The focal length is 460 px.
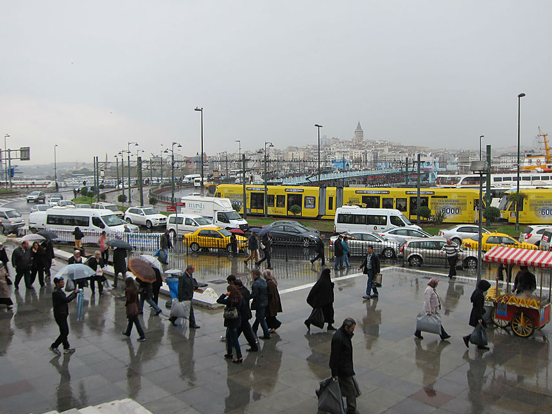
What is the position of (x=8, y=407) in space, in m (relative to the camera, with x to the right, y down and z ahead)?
(-3.88, 2.92, 6.72)

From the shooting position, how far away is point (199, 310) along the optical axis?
39.1ft

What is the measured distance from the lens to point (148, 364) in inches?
328

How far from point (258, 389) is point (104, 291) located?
27.3 ft

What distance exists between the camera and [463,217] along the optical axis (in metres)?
32.3

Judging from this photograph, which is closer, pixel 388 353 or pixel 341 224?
pixel 388 353

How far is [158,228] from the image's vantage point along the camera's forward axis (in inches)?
1302

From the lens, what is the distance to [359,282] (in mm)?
15365

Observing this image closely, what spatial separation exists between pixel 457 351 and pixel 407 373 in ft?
5.45

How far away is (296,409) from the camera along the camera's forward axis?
6.64m

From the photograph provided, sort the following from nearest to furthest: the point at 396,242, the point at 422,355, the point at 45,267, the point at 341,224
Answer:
the point at 422,355, the point at 45,267, the point at 396,242, the point at 341,224

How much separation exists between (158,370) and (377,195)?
27407mm

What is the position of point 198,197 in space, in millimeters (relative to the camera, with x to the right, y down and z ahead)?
(-5244, -646, 31298)

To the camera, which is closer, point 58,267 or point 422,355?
point 422,355

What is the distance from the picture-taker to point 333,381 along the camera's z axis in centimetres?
627

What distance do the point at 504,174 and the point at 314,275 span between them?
68.2 meters

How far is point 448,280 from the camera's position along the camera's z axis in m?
15.7

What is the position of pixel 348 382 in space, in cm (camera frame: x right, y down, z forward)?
(101, 245, 641)

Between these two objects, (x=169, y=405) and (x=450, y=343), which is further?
(x=450, y=343)

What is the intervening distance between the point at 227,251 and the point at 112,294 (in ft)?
28.3

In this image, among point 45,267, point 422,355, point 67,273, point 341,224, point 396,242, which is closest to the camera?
point 422,355

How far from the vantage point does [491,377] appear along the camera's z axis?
773 centimetres

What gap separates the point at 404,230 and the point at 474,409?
16137 millimetres
